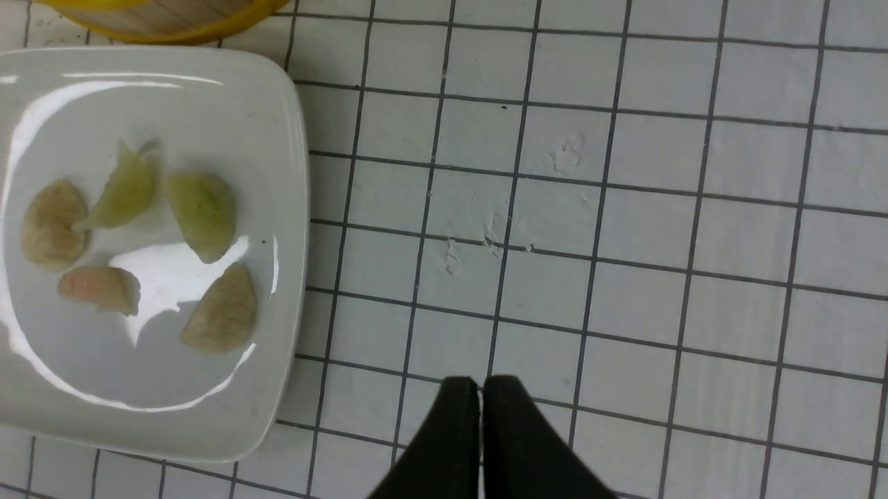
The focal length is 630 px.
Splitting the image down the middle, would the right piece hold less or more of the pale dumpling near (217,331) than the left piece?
Less.
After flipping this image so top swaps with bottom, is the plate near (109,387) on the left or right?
Left.
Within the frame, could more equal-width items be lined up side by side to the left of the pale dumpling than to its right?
No.
